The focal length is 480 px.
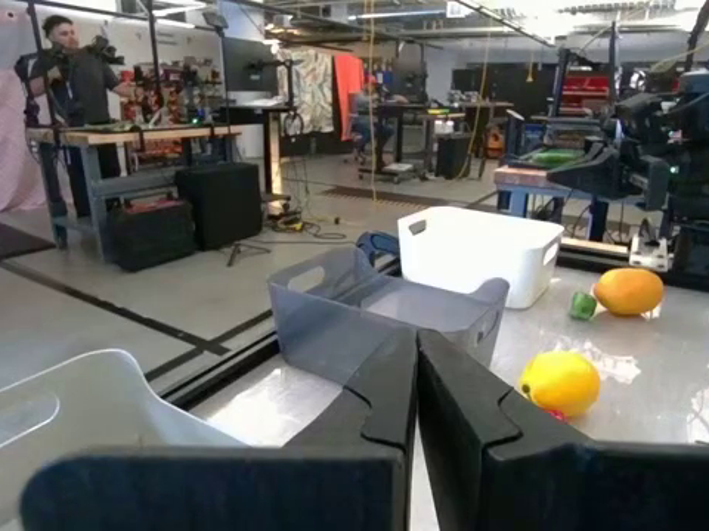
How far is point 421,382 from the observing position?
0.085 meters

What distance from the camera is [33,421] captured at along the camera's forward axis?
11.46 inches

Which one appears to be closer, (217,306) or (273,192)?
(217,306)

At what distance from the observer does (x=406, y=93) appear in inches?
192.76

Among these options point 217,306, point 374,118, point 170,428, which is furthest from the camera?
point 374,118

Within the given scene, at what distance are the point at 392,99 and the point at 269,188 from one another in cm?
164.2

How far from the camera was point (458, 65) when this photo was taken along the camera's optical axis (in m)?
4.840

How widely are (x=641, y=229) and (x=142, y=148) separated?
10.141 ft

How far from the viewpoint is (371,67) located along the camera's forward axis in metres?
4.735

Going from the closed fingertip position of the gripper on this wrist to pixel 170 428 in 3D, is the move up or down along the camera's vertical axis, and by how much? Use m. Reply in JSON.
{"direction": "down", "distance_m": 0.081}

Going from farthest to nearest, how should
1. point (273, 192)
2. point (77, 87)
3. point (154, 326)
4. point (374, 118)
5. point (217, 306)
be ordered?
point (374, 118) > point (273, 192) > point (77, 87) > point (217, 306) > point (154, 326)

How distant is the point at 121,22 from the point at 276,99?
50.32 inches

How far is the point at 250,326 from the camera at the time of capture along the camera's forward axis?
7.883 feet

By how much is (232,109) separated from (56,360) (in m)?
2.535

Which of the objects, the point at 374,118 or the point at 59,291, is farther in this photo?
the point at 374,118

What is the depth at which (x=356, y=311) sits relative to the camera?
15.38 inches

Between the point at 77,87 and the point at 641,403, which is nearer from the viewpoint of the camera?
the point at 641,403

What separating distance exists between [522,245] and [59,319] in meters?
2.548

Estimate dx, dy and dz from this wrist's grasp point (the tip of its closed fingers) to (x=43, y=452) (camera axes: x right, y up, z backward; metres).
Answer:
(-0.202, -0.093, -0.185)

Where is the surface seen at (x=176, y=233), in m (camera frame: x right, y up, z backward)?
(-1.207, 0.216, -3.311)

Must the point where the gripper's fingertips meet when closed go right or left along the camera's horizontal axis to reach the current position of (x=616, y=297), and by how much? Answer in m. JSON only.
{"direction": "right", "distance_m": 0.289}

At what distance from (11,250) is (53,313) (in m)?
1.330

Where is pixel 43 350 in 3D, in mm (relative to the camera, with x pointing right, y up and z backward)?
(-1399, -383, -2200)

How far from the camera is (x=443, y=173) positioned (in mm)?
5015

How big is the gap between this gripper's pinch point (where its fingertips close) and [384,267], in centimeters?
55.8

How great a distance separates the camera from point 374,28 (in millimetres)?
4840

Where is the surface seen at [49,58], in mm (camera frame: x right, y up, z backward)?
(-1973, 1346, -3174)
